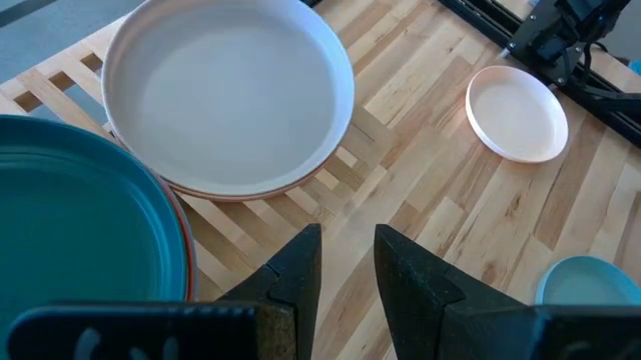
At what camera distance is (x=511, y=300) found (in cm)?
6.1

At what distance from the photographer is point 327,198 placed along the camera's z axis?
0.849 feet

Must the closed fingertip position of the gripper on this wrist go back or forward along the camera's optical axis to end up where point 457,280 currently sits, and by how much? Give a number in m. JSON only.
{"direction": "back", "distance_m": 0.042}

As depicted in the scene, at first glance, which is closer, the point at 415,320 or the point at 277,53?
the point at 415,320

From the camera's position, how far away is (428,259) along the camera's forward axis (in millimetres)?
79

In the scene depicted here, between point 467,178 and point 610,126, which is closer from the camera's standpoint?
point 467,178

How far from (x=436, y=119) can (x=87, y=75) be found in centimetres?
46.1

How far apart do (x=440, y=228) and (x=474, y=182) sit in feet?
0.333

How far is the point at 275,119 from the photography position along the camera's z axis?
26.5 centimetres

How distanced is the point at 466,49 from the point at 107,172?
0.619m

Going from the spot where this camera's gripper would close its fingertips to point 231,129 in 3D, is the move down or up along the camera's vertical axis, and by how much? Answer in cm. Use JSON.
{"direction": "up", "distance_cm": 6.2}

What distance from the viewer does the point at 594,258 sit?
1.533 feet

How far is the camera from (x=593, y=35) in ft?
1.718

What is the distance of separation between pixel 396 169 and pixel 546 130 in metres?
0.304

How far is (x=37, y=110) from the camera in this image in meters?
0.243

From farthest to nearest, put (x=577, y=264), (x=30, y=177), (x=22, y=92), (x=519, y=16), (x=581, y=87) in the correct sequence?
(x=519, y=16)
(x=581, y=87)
(x=577, y=264)
(x=22, y=92)
(x=30, y=177)

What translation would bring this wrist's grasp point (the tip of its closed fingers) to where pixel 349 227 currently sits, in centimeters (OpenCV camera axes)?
(2.5, 4.0, 32.3)

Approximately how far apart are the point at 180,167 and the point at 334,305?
25.4cm

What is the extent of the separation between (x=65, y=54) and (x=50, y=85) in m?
0.030

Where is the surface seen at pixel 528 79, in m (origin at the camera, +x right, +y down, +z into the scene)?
(0.374, -0.188, 0.584)

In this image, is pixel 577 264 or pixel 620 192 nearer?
pixel 577 264

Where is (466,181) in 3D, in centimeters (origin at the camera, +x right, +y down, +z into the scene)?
(22.0, -0.2, 49.5)

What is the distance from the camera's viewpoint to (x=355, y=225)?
17.13 inches

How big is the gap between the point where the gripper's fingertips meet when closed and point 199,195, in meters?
0.147

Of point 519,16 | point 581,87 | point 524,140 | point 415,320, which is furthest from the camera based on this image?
point 519,16

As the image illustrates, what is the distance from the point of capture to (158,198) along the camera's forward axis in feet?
0.624

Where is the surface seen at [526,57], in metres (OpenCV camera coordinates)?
(0.379, -0.234, 0.598)
